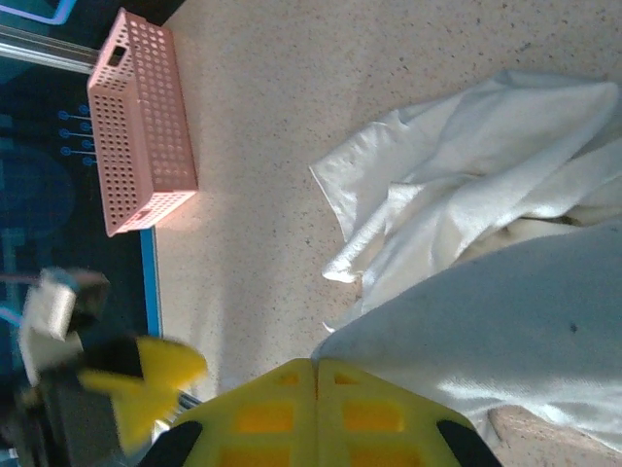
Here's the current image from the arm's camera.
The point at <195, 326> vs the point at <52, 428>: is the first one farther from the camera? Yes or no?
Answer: Yes.
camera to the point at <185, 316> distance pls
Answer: 71.1 centimeters.
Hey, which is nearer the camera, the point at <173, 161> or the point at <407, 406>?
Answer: The point at <407, 406>.
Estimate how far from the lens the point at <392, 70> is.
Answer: 36.2 centimeters.
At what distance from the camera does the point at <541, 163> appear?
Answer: 22.0 centimeters.
